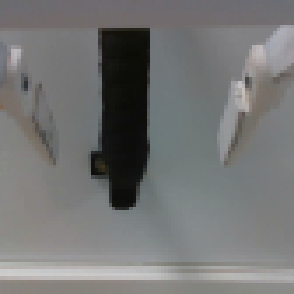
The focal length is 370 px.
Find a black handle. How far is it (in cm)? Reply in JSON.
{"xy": [124, 110], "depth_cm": 21.4}
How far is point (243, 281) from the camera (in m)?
0.34
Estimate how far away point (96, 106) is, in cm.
29.0
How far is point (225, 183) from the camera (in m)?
0.32
